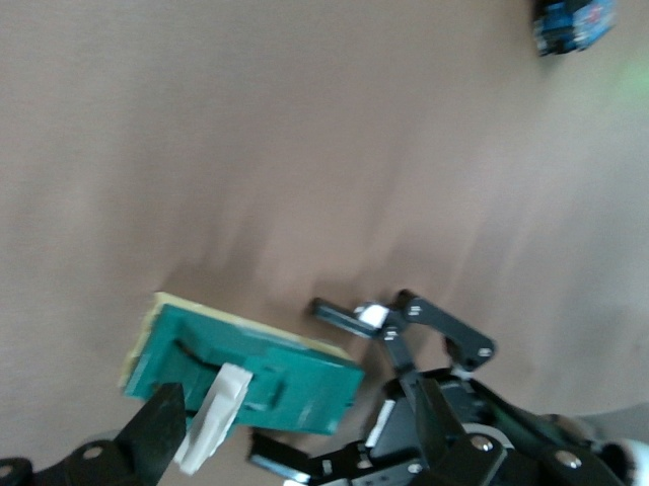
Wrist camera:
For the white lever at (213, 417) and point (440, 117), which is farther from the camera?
point (440, 117)

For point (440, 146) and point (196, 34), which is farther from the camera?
point (440, 146)

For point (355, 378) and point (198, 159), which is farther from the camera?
point (355, 378)

